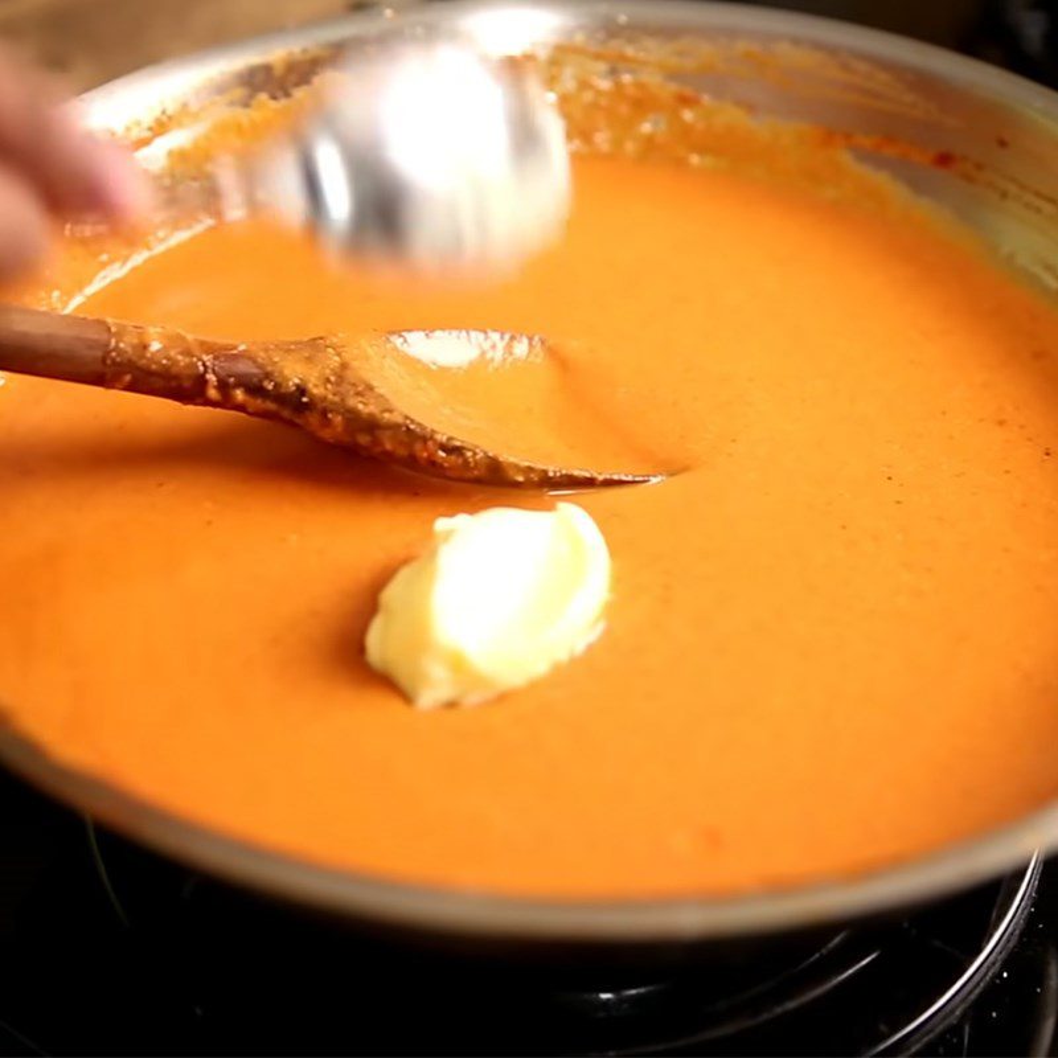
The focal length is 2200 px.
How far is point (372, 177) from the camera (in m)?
0.419
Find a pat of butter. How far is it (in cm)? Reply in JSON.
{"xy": [492, 603], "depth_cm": 41.6}
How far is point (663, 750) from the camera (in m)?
0.411
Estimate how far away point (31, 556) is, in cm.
46.7
